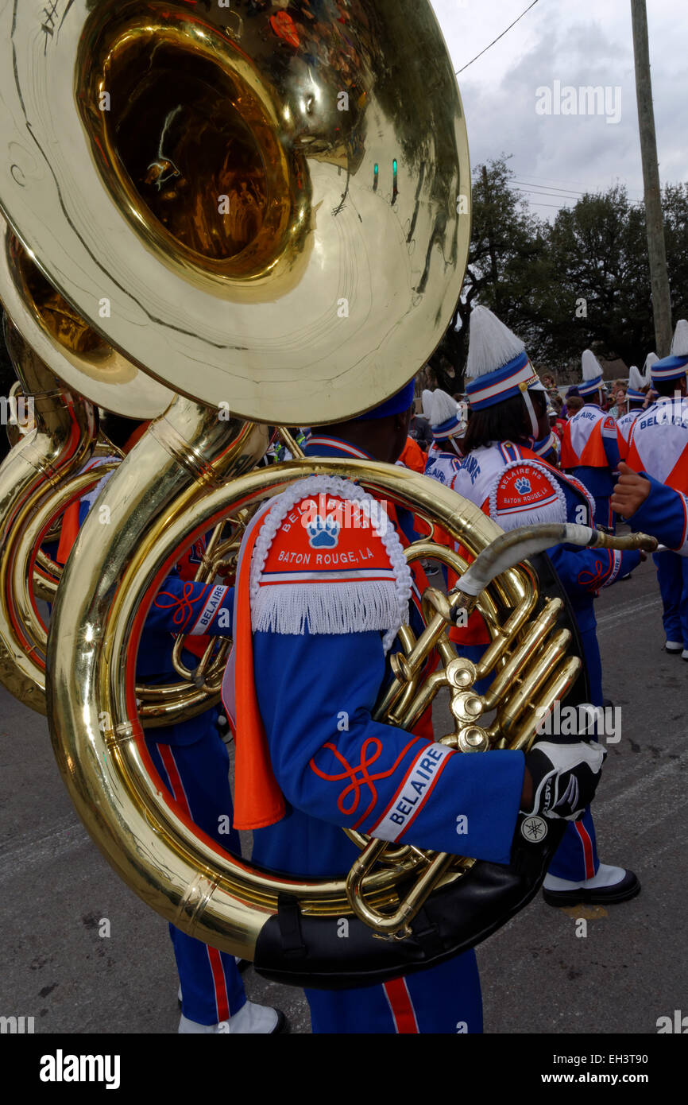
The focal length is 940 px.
Q: Estimate depth: the marching band member near (334,734).
A: 10.1 feet B: 4.8 feet
A: B
Q: Which has the larger distance to the camera, the blue uniform jacket near (365,764) or the blue marching pants near (210,816)?
A: the blue marching pants B: the blue uniform jacket
A: A
Q: What's the as-the-crow-flies distance from the blue marching pants near (210,816) to the white marching shoe near (240,1022)?
A: 1.1 feet B: 4.3 feet C: 2.7 feet D: 1.7 feet
A: D
Q: Need depth of the white marching shoe near (240,1022) from the camera.
A: 5.3 feet B: 17.9 feet C: 12.0 feet D: 8.0 feet
A: D
